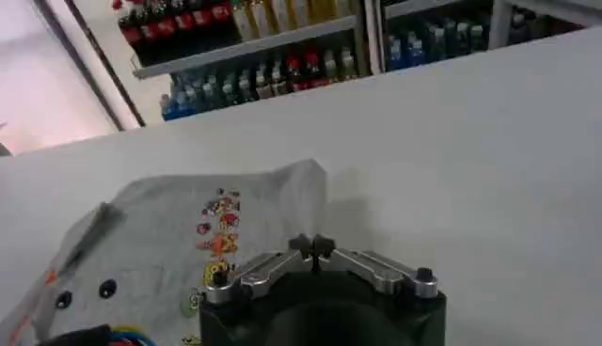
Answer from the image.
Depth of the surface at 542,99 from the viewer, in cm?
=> Somewhere near 34.8cm.
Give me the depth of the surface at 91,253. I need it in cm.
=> 29.9cm, roughly.
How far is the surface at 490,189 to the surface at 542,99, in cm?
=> approx 17.0cm
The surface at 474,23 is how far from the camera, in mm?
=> It's about 1167mm away.
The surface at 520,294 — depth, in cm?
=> Somewhere near 19.3cm.
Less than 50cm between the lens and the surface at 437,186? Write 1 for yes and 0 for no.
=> 1
